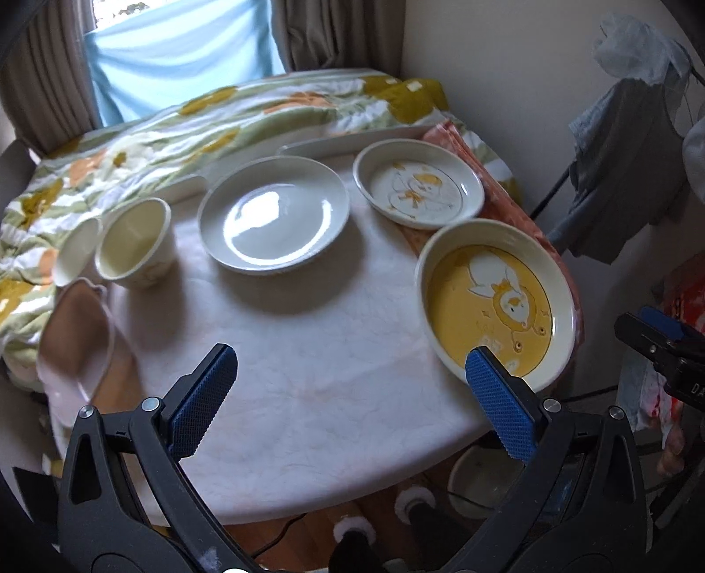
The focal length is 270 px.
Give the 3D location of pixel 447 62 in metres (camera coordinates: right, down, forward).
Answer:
(0.399, -0.872, 0.852)

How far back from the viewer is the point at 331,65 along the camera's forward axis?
108.5cm

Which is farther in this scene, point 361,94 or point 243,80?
point 243,80

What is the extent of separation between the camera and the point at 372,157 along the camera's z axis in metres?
0.36

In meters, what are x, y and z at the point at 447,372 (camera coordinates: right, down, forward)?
(0.090, 0.098, 0.232)

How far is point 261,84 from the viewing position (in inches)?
33.99

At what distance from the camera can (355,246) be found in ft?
1.00

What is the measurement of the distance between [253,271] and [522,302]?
292 millimetres

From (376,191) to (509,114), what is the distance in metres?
0.77

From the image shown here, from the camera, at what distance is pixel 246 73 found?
1.10 meters

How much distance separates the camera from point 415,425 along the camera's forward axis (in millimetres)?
206

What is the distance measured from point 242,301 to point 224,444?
0.15 meters

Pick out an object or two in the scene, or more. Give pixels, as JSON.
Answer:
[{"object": "pink bowl", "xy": [77, 348]}]

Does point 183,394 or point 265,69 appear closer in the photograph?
point 183,394

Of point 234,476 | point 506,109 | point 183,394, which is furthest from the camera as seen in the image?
point 506,109

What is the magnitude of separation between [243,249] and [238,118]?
0.75 meters

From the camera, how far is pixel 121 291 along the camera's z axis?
254mm

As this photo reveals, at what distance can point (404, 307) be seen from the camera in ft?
0.88
